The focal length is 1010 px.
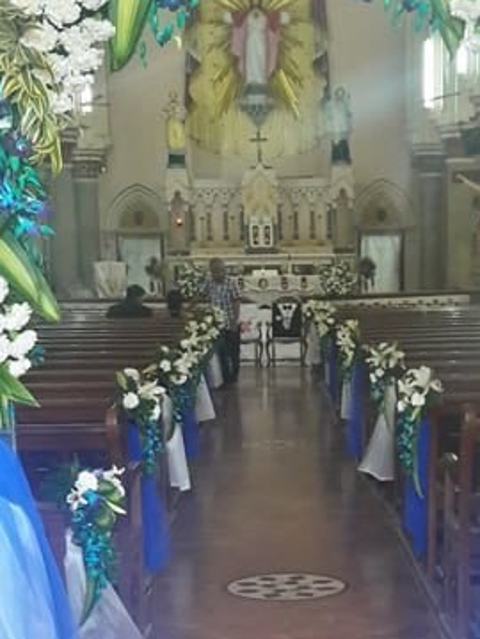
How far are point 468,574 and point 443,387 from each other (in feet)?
4.75

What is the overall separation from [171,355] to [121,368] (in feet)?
3.63

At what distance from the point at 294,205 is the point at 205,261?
3.34 m

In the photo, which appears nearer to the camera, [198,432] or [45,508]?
[45,508]

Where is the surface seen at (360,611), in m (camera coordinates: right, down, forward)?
(0.68, 1.66, 5.70)

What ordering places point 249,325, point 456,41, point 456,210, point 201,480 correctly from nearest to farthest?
point 456,41 → point 201,480 → point 249,325 → point 456,210

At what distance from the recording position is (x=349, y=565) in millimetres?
6524

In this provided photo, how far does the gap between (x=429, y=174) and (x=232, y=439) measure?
16932 mm

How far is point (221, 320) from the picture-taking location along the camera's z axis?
46.3ft

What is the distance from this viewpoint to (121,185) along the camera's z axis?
2815 cm

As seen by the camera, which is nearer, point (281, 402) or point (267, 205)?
point (281, 402)

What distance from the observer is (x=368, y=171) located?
90.9ft

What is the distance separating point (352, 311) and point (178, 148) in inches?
506

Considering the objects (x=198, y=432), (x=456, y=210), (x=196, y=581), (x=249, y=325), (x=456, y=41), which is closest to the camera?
(x=456, y=41)

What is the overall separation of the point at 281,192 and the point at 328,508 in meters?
19.4

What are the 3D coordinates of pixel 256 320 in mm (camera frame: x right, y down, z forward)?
(329, 17, 19405)

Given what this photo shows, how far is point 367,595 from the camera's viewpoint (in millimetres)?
5946

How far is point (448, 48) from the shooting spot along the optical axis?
3505mm

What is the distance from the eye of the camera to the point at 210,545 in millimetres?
7039

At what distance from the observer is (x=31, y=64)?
3428mm

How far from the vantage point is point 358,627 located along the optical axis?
546 cm

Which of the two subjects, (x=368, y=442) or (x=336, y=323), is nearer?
(x=368, y=442)

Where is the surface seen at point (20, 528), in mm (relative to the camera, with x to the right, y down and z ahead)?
(-717, 684, 3347)
